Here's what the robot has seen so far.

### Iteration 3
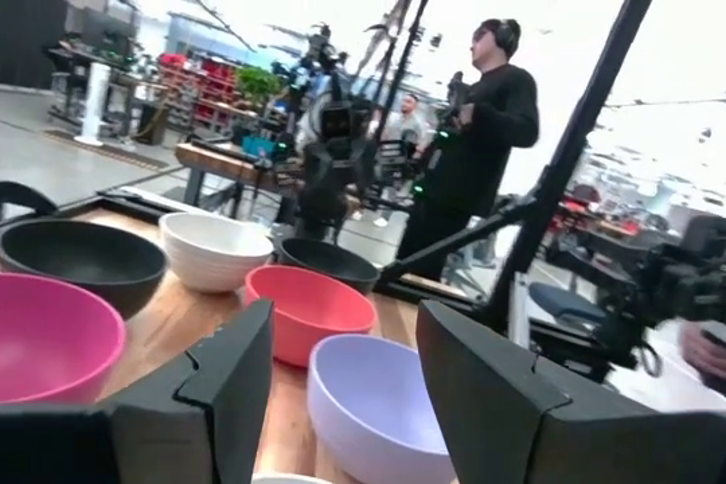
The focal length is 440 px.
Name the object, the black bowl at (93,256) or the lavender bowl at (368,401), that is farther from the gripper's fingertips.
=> The black bowl.

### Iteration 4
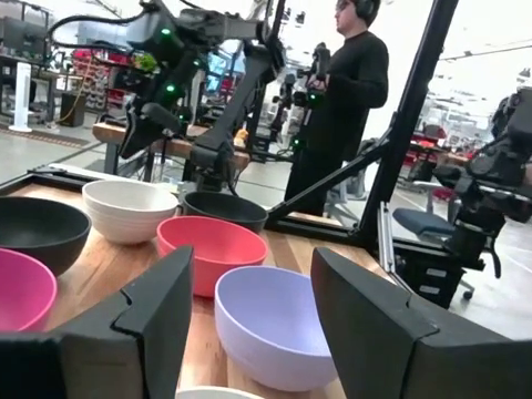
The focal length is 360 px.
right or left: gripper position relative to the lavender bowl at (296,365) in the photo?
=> Left.
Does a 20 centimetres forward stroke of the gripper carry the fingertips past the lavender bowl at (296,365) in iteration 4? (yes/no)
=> Yes.
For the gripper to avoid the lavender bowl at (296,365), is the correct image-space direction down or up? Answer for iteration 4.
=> Up.
